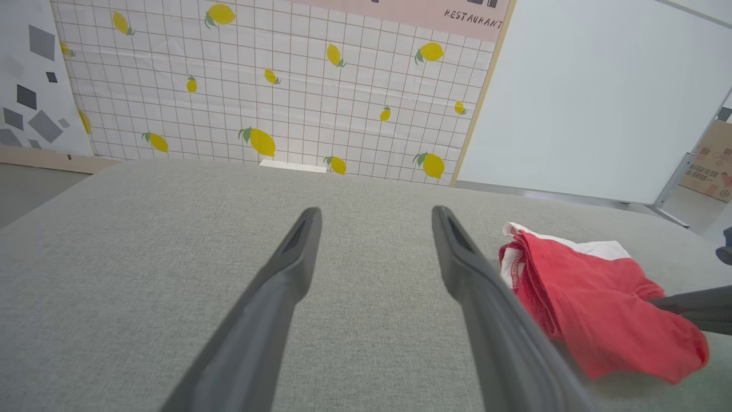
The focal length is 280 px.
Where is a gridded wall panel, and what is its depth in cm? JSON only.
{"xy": [257, 114], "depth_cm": 87.5}
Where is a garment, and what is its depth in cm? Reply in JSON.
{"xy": [595, 304], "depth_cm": 21.0}
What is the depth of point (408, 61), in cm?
81.5
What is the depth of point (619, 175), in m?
1.208
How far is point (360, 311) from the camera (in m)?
0.228
